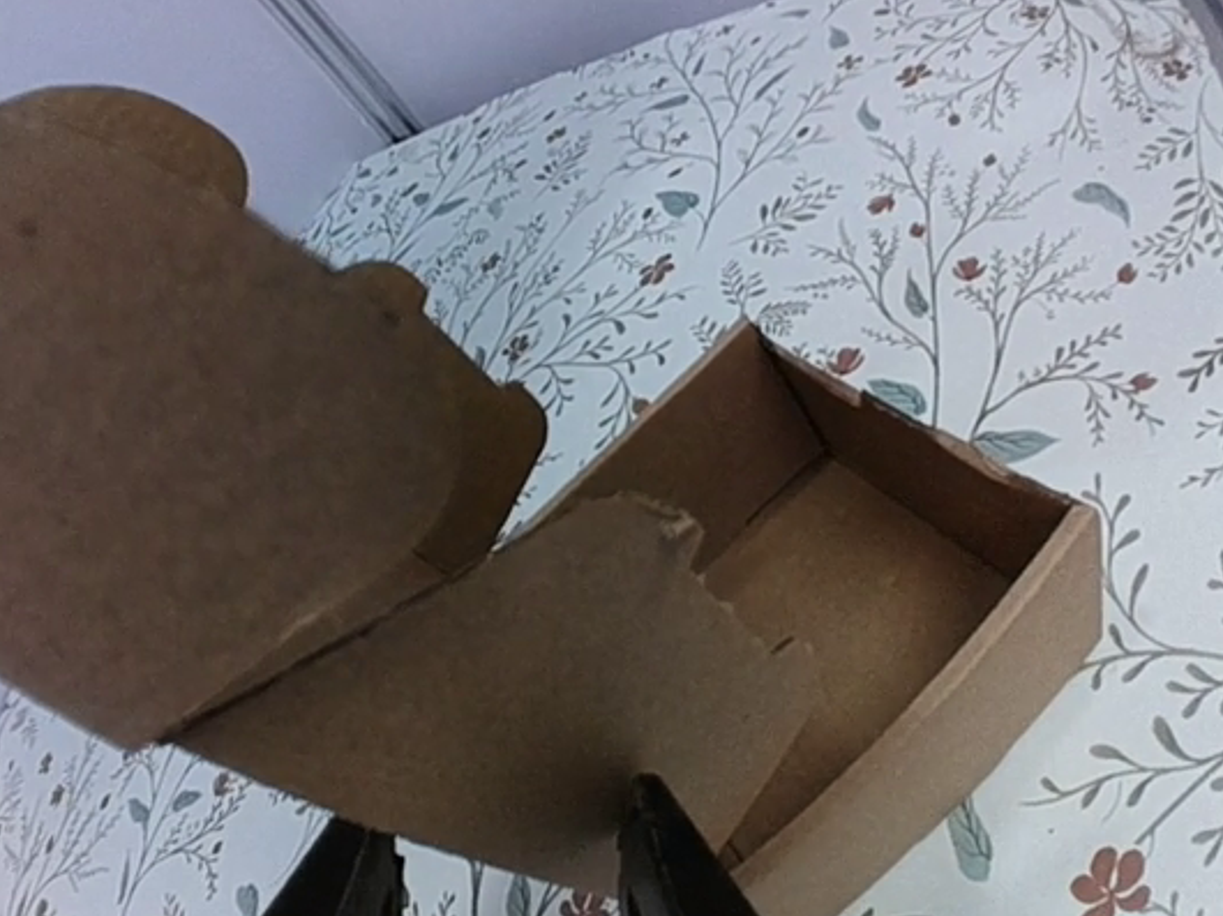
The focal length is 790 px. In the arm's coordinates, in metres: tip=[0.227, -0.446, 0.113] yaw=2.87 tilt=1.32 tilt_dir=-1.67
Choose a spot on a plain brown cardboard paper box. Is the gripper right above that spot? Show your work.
Plain brown cardboard paper box: pixel (3, 287)
Spot straight below the gripper: (767, 914)
Gap right in the image ≈ 0.022 m, after correcting for the viewing angle (in raw pixels, the point is left of the landing spot)
Gap up in the image ≈ -0.002 m
Image right, in the arm's axes = (cos(yaw), sin(yaw)) = (cos(2.87), sin(2.87)) = (-0.963, 0.268)
Image up, in the arm's axes = (-sin(yaw), cos(yaw)) = (-0.268, -0.963)
Move = gap right · image right + gap up · image up = 0.022 · (-0.963, 0.268) + (-0.002) · (-0.268, -0.963) = (-0.021, 0.008) m
Target = tip + move = (0.227, -0.446) + (-0.021, 0.008) = (0.206, -0.438) m
Distance to move = √((-0.021)² + 0.008²) = 0.022 m
Lined up (within 0.02 m)? 0.022 ≥ 0.02, so no
